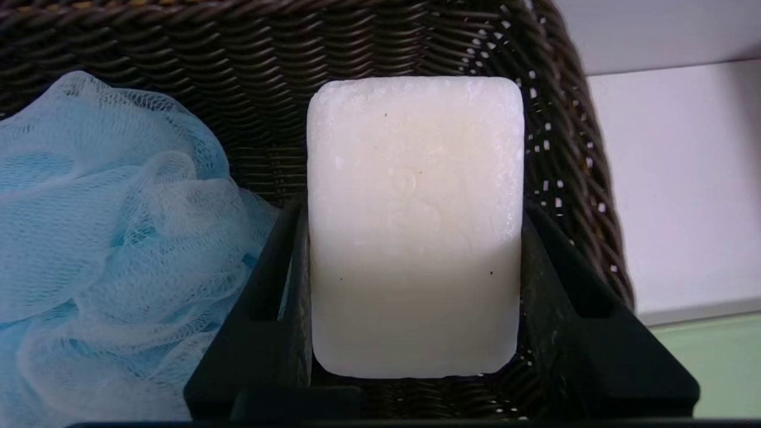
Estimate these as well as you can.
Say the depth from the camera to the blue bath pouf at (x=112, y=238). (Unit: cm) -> 12.1
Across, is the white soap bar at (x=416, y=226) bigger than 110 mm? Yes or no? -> no
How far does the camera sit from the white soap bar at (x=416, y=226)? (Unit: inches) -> 4.3
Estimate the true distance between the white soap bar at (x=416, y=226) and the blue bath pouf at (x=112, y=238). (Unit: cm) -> 9.6
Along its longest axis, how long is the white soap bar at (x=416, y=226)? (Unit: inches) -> 3.5
